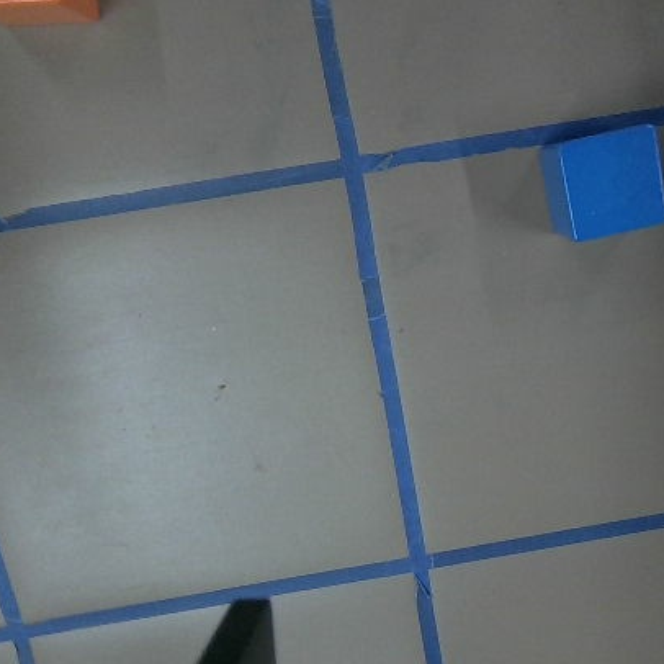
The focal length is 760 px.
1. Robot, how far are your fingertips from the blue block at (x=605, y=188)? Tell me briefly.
Straight-line range from the fingertips to the blue block at (x=605, y=188): 262 mm.
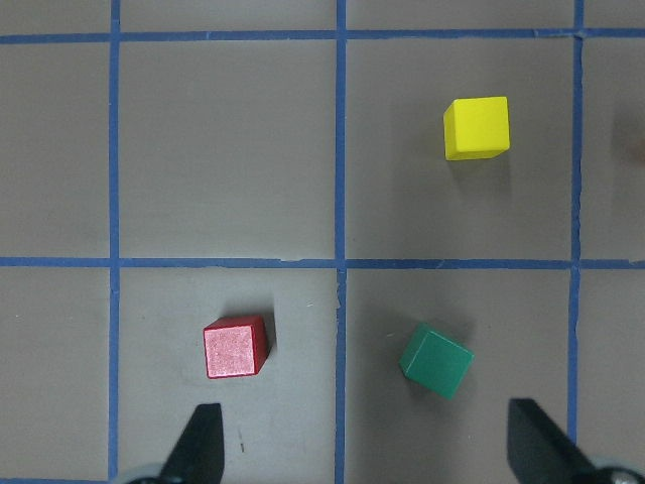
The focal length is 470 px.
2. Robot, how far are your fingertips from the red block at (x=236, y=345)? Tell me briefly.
Straight-line range from the fingertips to the red block at (x=236, y=345): 296 mm.
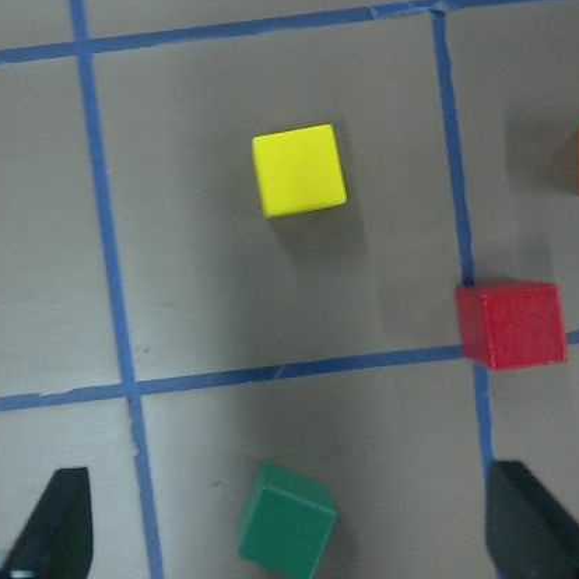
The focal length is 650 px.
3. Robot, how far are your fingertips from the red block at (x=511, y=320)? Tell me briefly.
Straight-line range from the fingertips to the red block at (x=511, y=320): 287 mm.
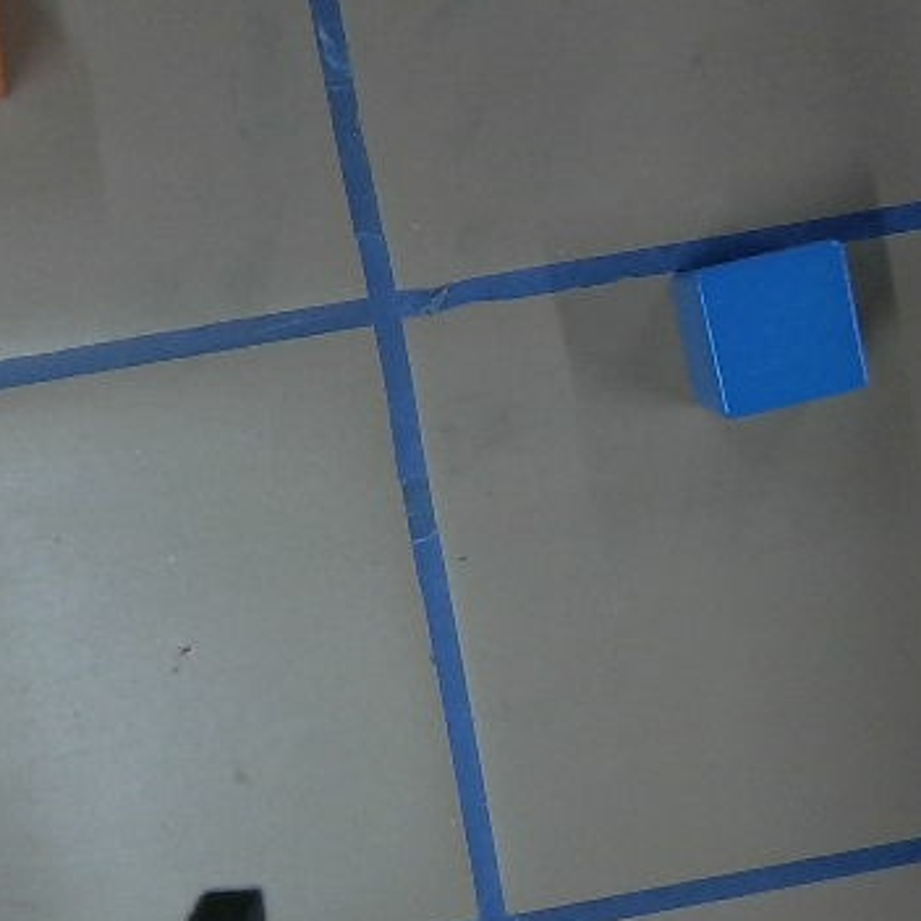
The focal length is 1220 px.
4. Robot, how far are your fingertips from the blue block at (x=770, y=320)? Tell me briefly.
Straight-line range from the fingertips to the blue block at (x=770, y=320): 264 mm.
